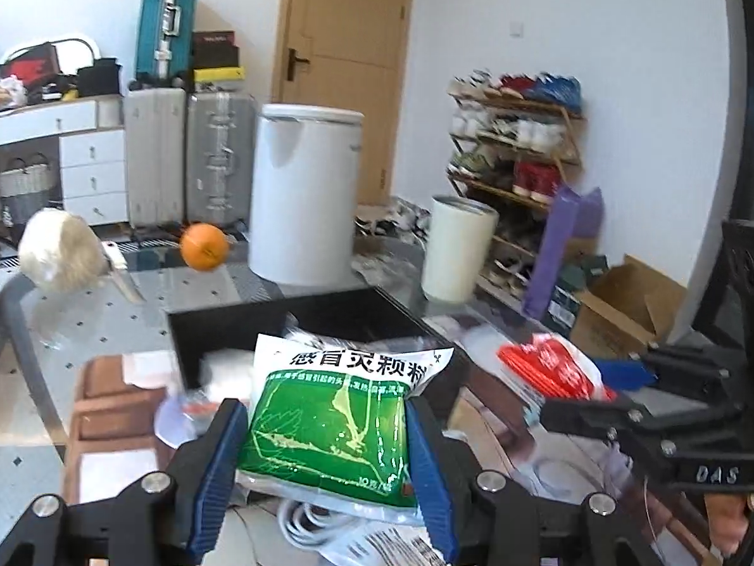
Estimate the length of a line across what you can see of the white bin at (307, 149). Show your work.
Physical size ≈ 13.3 cm
Edges: (252, 191), (355, 200)
Apparent size = √((355 − 252)² + (200 − 191)²) = 103 px
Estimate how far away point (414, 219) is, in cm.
220.8
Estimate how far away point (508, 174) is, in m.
1.610
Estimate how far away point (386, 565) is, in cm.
16.8
